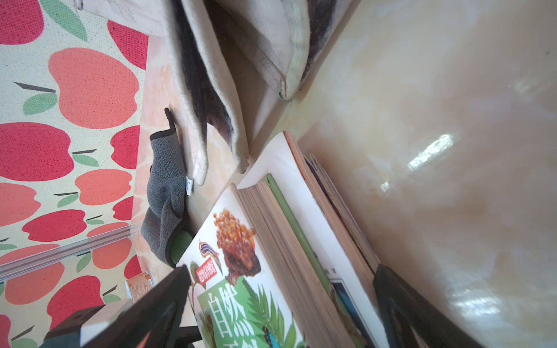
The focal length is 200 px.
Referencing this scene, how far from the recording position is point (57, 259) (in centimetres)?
70.3

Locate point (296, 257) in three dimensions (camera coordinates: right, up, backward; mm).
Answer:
(10, -45, -108)

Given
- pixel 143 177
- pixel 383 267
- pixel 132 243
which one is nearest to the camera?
pixel 383 267

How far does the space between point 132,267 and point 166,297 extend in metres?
0.967

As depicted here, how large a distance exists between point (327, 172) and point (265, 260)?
2.84 inches

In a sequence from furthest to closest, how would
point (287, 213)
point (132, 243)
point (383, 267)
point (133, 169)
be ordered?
1. point (132, 243)
2. point (133, 169)
3. point (287, 213)
4. point (383, 267)

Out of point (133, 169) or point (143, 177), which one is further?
point (133, 169)

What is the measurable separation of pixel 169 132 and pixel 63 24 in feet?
0.830

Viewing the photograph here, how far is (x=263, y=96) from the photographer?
0.172 metres

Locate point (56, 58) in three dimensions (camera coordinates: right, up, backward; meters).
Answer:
(-0.389, 0.182, -0.340)

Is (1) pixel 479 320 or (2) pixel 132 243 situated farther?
(2) pixel 132 243

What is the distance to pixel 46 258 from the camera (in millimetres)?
686

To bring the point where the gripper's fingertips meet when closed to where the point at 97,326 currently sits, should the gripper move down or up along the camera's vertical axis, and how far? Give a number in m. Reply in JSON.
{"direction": "down", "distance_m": 0.054}

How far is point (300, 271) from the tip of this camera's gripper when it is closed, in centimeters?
1.5

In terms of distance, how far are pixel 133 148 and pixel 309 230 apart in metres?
0.628

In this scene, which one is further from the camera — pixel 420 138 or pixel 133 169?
pixel 133 169

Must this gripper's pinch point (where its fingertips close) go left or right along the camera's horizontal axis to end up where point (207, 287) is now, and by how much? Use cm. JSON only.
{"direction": "left", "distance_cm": 5.7}

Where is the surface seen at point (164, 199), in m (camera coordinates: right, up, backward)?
(-0.199, -0.047, -0.339)

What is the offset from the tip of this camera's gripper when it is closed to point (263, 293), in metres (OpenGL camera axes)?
(-0.009, -0.011, -0.009)

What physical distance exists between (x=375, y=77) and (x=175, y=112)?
0.303 meters

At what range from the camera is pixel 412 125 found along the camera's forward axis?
10.3 centimetres

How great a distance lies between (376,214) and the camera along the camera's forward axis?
0.123m

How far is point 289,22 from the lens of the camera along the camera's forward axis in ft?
0.358

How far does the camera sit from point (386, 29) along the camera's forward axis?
0.104m

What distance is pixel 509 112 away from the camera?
0.264 ft

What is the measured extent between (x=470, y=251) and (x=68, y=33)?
0.561 metres

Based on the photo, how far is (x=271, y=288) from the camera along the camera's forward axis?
0.328 feet
